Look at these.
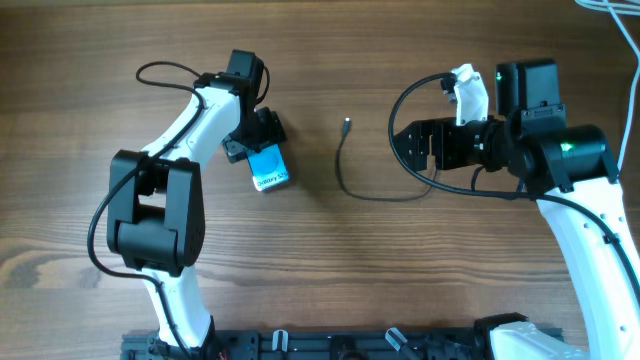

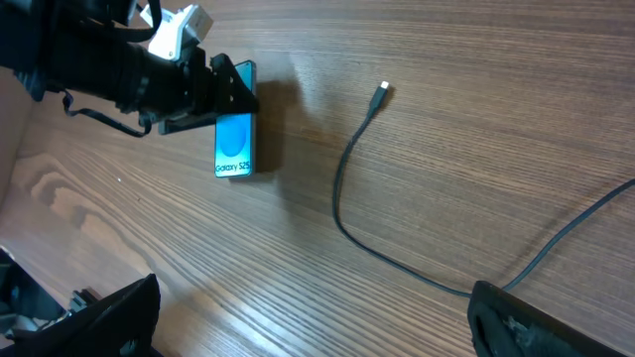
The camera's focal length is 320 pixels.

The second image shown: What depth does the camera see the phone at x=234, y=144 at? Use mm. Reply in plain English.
I'd say 395 mm.

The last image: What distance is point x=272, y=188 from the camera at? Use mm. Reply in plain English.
404 mm, roughly.

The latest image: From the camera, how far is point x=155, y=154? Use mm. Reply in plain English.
It's about 512 mm away.

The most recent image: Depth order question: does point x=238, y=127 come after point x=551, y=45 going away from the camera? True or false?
true

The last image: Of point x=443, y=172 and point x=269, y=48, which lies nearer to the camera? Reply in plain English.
The nearer one is point x=443, y=172.

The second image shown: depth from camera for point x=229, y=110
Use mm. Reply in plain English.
It's about 334 mm away.

